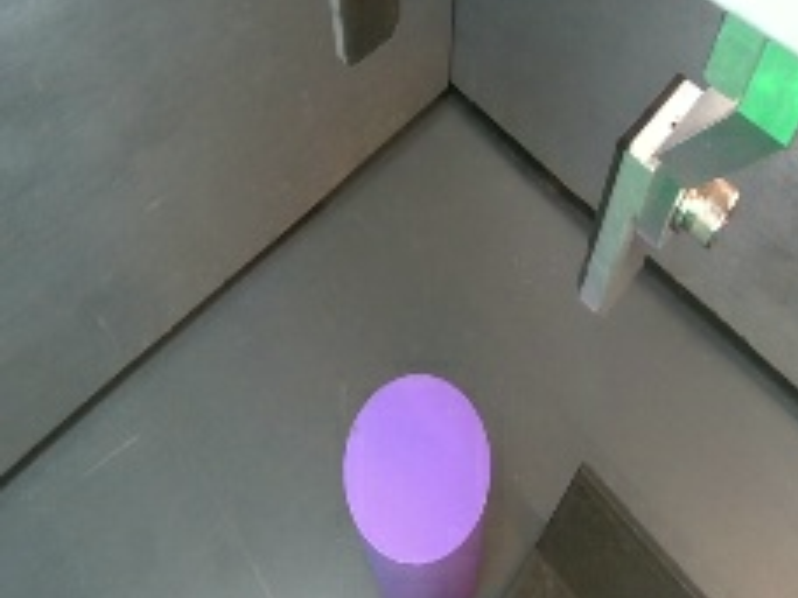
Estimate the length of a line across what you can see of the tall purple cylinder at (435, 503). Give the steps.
Real size ≈ 4.5 cm
Opposite edges: (348, 503), (484, 503)
Apparent size = 484 − 348 = 136 px
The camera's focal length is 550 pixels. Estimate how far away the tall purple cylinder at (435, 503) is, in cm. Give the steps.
Distance = focal length × real size ÷ apparent size = 550 × 4.5 ÷ 136 = 18.2 cm
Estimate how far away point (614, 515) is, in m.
0.240
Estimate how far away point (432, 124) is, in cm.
40.2
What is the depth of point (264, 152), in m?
0.339
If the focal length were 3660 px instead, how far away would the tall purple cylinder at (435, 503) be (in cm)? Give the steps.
Distance = focal length × real size ÷ apparent size = 3660 × 4.5 ÷ 136 = 121.1 cm
